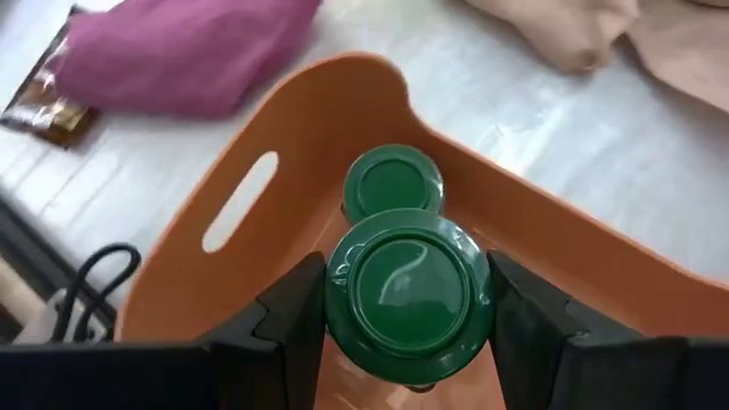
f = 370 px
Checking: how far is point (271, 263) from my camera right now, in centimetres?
24.1
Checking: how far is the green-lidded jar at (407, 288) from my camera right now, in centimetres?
9.7
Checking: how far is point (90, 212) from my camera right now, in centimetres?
30.5
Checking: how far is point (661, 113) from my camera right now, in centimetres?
28.0
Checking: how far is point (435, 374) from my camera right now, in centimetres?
9.6
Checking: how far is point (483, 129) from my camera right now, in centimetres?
29.0
